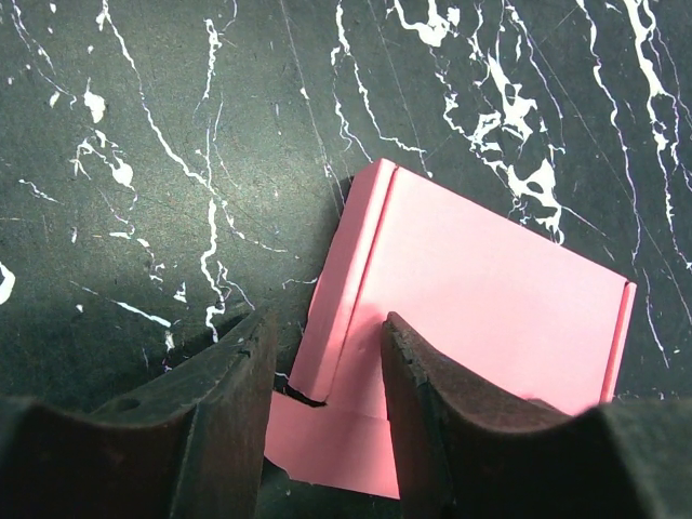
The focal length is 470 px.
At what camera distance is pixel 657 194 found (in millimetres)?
247

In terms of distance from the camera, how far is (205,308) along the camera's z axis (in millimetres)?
153

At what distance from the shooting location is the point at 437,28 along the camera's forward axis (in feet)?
0.64

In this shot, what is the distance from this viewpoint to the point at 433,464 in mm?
71

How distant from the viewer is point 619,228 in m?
0.23

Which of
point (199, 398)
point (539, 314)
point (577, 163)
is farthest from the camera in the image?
point (577, 163)

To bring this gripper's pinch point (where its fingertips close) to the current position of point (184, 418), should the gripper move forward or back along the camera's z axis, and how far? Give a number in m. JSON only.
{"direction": "back", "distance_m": 0.085}

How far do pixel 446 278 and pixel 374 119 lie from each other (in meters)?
0.07

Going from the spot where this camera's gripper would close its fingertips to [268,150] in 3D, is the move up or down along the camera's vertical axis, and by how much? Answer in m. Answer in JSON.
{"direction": "up", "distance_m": 0.057}

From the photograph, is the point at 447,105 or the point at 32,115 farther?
the point at 447,105

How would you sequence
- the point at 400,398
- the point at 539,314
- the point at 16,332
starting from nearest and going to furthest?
the point at 400,398
the point at 16,332
the point at 539,314

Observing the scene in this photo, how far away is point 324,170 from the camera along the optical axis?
0.17 metres

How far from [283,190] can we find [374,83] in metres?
0.06

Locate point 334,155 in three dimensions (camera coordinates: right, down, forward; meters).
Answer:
(-0.004, -0.038, 0.173)

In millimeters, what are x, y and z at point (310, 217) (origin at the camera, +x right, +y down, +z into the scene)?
(-13, -15, 168)

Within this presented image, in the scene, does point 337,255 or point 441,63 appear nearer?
point 337,255

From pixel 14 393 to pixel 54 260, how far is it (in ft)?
0.13

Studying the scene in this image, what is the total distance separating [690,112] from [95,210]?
11.78 inches

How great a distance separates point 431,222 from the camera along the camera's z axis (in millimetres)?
160

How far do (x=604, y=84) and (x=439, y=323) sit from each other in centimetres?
16.2

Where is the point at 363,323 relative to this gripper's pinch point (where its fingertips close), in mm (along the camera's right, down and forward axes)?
(12, 2, 1)

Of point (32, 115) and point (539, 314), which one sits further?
point (539, 314)

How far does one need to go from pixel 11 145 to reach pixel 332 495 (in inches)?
6.09

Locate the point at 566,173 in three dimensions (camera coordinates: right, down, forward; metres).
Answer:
(0.102, -0.040, 0.220)

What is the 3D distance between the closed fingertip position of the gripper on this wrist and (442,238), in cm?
4.9

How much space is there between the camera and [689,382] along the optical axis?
0.25 meters

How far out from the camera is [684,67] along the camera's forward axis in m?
0.26
